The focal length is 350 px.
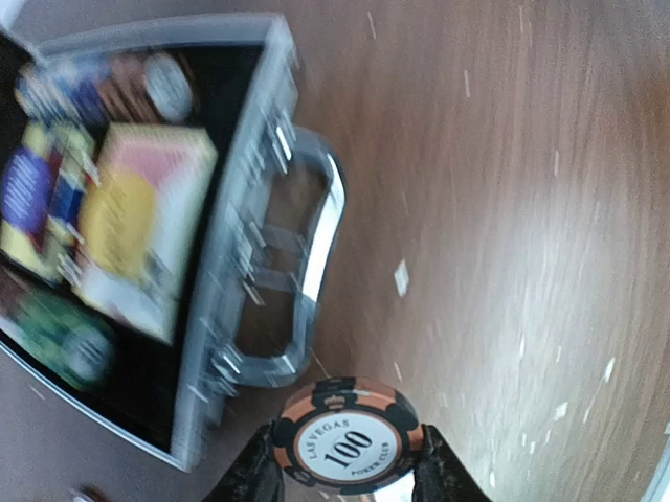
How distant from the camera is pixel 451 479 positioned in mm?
63

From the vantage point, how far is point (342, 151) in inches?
6.28

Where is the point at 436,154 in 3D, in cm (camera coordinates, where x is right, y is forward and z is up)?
(4.2, 15.4, 4.9)

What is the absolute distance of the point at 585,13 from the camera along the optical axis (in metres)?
0.145

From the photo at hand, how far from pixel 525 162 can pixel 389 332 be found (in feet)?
0.334

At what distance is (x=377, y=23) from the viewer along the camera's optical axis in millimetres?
161

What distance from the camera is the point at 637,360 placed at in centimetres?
13.4

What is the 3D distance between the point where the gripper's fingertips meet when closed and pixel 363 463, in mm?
10

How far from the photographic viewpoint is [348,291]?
0.156m

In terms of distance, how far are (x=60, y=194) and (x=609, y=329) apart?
299 millimetres

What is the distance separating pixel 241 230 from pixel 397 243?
0.220 feet

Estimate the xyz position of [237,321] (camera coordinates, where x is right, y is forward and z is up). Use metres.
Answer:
(-0.050, 0.157, -0.028)

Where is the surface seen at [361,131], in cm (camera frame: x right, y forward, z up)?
(0.8, 15.9, 6.2)

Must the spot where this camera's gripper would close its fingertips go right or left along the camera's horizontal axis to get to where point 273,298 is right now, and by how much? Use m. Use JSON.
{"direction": "left", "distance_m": 0.034}

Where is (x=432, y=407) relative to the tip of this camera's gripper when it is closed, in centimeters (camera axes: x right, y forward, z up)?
(3.9, 5.5, -1.3)

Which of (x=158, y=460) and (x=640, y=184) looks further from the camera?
(x=158, y=460)

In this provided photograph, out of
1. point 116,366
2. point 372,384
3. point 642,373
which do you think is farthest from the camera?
point 116,366

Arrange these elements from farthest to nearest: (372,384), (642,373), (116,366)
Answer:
(116,366) → (642,373) → (372,384)

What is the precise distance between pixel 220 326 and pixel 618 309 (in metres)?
0.186

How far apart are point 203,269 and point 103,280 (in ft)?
0.219

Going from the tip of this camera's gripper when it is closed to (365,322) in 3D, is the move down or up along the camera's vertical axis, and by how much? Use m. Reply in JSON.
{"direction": "up", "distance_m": 0.026}

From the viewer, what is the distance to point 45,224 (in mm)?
147

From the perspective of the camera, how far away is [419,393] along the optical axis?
14.9 centimetres

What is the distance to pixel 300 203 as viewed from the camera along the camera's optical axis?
0.160 meters

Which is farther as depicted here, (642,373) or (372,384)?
(642,373)

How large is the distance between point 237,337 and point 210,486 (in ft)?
0.307

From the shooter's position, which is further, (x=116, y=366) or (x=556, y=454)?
(x=116, y=366)
